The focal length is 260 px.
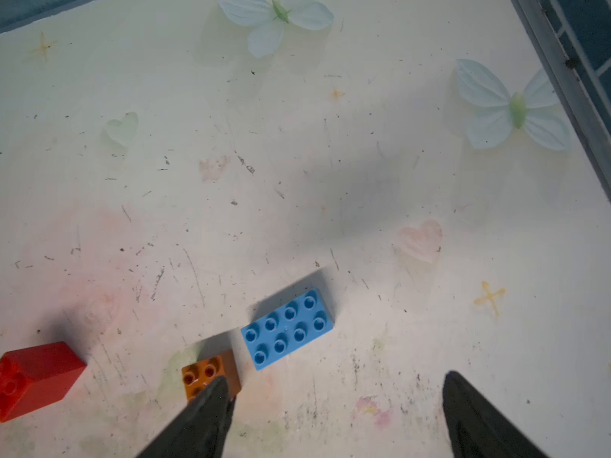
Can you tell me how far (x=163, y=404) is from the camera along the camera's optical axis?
21.9 centimetres

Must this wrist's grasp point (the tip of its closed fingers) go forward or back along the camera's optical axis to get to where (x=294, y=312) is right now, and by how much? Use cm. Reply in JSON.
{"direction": "forward", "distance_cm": 10.2}

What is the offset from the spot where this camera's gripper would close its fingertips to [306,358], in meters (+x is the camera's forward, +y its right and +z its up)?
(0.113, -0.008, -0.045)

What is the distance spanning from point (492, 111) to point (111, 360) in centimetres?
38.9

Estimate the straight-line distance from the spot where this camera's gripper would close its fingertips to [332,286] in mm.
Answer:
120

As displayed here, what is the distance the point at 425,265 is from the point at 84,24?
433 millimetres

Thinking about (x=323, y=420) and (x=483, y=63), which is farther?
(x=483, y=63)

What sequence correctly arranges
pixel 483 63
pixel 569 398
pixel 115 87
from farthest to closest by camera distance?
pixel 115 87, pixel 483 63, pixel 569 398

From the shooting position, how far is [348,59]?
251 millimetres

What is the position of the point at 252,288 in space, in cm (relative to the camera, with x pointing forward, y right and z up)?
(22.4, -4.3, -4.8)

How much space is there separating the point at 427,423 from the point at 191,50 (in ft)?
1.264

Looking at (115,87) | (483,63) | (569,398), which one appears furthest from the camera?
(115,87)

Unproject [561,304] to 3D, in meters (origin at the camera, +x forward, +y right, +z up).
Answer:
(0.178, 0.198, -0.055)

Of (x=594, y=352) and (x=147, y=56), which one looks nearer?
(x=594, y=352)

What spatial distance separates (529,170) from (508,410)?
17.9 cm

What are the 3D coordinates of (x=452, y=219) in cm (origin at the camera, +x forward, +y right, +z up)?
(20.5, 12.4, 0.7)

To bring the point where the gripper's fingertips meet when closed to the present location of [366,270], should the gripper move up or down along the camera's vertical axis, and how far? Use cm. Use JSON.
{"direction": "up", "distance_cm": 2.1}

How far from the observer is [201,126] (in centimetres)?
26.5

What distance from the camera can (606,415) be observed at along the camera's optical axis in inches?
6.30

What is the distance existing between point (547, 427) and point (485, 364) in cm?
5.6

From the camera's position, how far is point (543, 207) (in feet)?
0.637

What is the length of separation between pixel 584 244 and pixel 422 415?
18.0 centimetres

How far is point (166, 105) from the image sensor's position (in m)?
0.278

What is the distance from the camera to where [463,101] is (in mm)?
223

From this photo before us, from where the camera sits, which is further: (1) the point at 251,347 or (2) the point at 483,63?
(2) the point at 483,63

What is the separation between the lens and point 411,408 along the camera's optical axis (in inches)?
7.26

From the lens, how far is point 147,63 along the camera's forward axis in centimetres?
29.3
